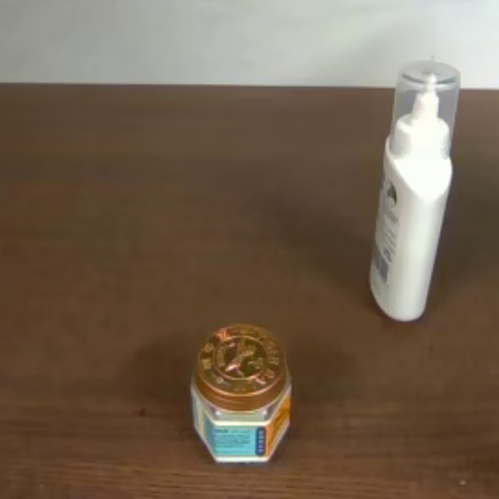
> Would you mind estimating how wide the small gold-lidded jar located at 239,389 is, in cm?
Approximately 4.2 cm
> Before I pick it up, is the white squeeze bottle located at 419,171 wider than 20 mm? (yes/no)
Yes
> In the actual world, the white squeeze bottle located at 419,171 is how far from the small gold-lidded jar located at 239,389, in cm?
Approximately 13.6 cm
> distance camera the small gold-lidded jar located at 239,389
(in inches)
Approximately 9.7 in
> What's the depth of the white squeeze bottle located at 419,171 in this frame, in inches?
Approximately 11.6 in
